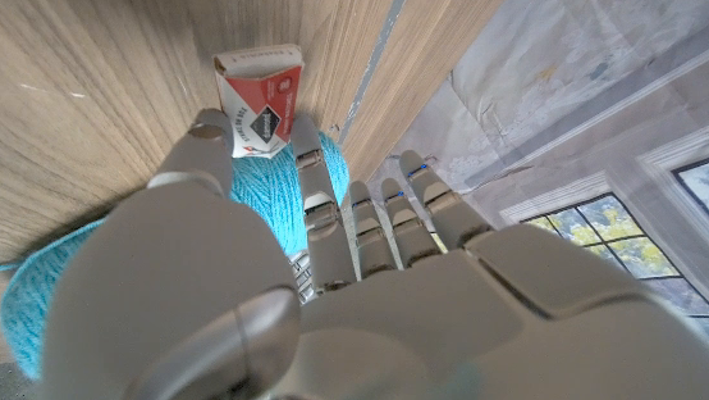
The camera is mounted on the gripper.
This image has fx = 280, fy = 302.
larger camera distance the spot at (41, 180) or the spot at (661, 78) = the spot at (661, 78)
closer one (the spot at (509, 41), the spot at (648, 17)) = the spot at (648, 17)
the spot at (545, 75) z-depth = 43 centimetres
